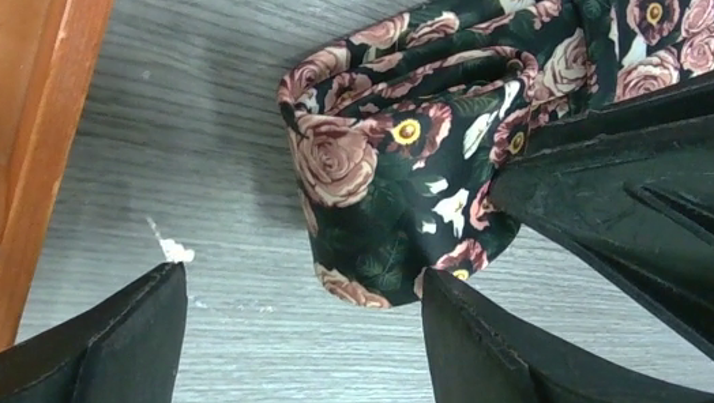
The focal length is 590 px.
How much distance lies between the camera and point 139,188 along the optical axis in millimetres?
157

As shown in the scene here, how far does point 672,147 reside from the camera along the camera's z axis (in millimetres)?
138

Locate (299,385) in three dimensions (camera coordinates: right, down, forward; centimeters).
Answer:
(-2.1, 6.7, 21.4)

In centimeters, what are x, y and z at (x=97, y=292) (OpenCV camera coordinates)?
(-7.4, 2.6, 16.2)

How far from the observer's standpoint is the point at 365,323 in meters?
0.217

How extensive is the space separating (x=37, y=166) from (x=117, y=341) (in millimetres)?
33

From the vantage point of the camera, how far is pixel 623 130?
0.165 metres

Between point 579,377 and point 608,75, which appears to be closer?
point 579,377

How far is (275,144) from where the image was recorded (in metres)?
0.171

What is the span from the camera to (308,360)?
0.693 feet

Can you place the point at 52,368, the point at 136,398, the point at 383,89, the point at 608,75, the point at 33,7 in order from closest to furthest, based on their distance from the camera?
the point at 52,368
the point at 136,398
the point at 33,7
the point at 383,89
the point at 608,75

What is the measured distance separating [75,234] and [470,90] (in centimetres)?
11.0

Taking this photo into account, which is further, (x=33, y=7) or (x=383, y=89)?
(x=383, y=89)

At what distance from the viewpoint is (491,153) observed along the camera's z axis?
0.157m

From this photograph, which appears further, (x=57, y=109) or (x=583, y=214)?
(x=583, y=214)

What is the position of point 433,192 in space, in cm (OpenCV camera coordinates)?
(1.8, -0.2, 14.4)

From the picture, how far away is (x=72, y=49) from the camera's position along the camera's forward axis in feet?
0.304

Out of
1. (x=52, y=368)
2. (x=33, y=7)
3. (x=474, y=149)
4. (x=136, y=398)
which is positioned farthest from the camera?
(x=474, y=149)

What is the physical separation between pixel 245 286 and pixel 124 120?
0.066 metres

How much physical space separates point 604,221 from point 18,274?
0.135m

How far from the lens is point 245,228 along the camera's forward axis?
0.582ft

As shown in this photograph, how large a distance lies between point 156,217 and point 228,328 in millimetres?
48

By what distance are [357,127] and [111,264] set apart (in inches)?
3.24
